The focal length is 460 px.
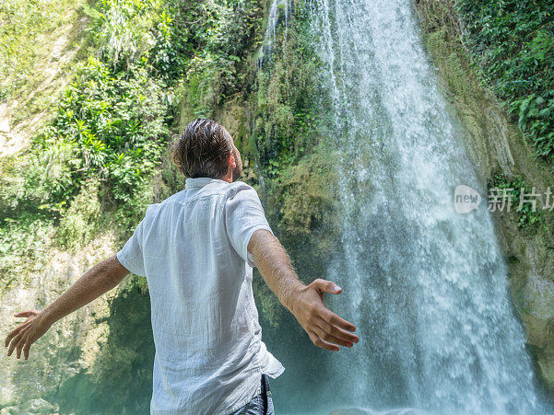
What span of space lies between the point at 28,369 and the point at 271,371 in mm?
6315

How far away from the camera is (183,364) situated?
1.22m

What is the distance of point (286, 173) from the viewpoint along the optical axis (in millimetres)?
7271

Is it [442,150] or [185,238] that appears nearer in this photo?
[185,238]

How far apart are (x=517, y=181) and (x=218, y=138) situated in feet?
20.1

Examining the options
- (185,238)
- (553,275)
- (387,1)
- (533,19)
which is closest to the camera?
(185,238)

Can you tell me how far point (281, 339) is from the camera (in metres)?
7.39

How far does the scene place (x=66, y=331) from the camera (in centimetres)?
663

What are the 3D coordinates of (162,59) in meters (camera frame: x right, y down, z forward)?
(-2.18, -2.84, 8.81)

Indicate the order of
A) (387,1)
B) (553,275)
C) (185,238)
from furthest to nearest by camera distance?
(387,1) → (553,275) → (185,238)

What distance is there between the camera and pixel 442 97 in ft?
23.8

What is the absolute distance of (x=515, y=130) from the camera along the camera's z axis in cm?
649

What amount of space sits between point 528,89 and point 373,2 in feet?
10.6

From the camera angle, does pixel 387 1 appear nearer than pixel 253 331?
No

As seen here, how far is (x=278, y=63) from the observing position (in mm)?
7812

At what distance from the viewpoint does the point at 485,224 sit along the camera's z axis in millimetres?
6532

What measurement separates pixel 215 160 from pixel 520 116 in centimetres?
626

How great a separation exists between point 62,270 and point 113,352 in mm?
1432

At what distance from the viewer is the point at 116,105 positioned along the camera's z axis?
8360mm

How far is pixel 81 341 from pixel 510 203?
6.36m

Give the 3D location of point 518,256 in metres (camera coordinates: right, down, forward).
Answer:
(3.29, 0.66, 6.20)

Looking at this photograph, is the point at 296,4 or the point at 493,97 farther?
the point at 296,4

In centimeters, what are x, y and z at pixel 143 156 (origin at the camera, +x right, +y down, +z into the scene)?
(-230, -88, 800)
